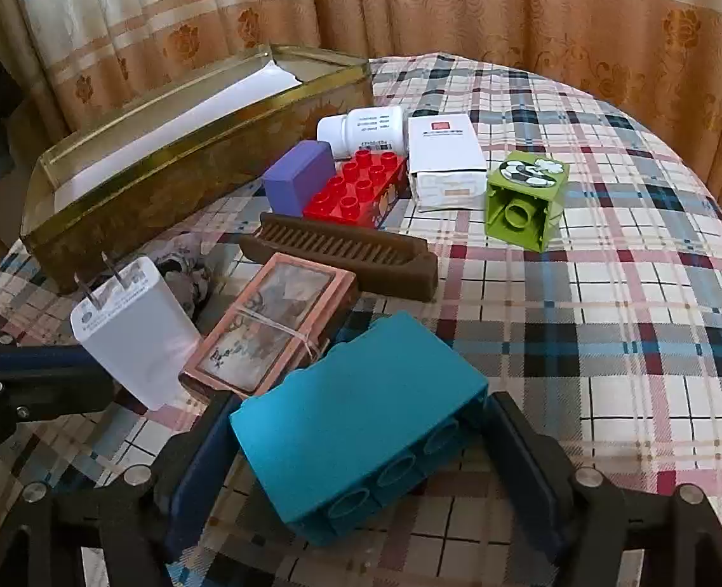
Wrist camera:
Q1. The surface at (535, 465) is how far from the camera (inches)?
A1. Approximately 3 in.

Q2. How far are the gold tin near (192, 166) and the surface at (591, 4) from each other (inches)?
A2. Approximately 26 in.

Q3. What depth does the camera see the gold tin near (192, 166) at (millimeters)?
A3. Approximately 223 mm.

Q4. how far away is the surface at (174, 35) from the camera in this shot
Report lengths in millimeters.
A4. Approximately 612 mm.

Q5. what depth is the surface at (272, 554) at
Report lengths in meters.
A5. Approximately 0.09 m.

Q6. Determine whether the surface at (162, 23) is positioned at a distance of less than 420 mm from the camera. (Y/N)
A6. N.

